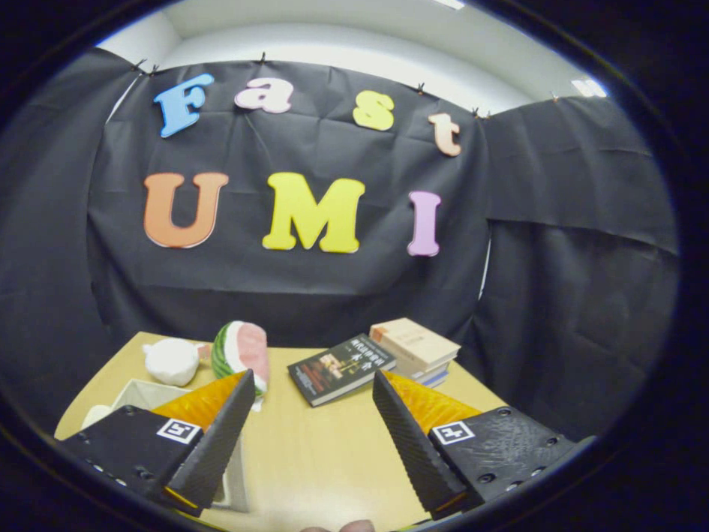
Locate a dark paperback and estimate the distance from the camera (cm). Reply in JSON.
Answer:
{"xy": [341, 368], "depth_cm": 57.6}

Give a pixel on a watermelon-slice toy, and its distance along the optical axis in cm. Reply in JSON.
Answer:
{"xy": [243, 350], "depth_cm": 50.7}

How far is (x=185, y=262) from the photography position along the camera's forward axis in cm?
68.9

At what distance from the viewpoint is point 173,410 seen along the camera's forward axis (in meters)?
0.066

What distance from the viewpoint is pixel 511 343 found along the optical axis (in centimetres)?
90.9

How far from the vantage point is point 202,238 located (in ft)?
2.323

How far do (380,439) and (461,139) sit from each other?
1.472 m

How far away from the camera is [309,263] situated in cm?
85.4

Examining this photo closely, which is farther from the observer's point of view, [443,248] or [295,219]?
[443,248]

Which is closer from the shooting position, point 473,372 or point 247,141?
point 247,141

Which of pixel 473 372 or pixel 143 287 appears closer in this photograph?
pixel 143 287

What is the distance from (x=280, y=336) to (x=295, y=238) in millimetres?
421

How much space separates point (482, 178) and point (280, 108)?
41.76 inches

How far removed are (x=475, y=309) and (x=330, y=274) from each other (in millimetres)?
828

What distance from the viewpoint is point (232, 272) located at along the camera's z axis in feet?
2.480

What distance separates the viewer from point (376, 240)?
0.936 m

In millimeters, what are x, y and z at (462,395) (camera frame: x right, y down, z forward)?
(337, 431, 564)

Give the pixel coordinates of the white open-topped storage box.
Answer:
(141,393)

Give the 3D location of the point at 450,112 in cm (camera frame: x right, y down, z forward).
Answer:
(57.8, -97.3, 100.0)

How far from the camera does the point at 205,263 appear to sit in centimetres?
71.7
